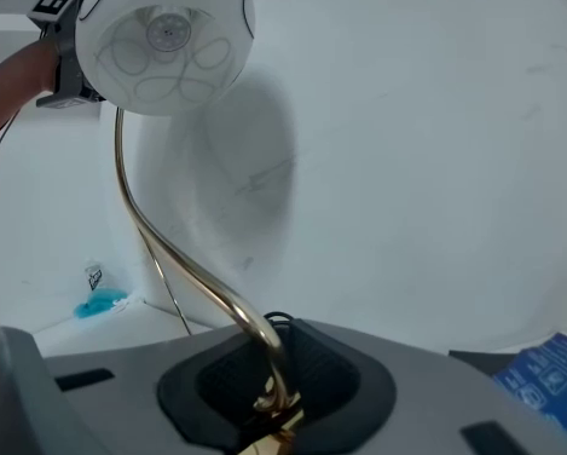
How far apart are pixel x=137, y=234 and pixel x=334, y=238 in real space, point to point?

44.3 cm

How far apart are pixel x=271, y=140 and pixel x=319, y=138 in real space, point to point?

4.6 cm

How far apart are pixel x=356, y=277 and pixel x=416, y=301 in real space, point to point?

5.3 cm

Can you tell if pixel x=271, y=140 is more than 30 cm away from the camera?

No

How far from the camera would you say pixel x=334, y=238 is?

14.7 cm

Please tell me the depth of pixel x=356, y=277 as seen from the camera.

14.3 cm

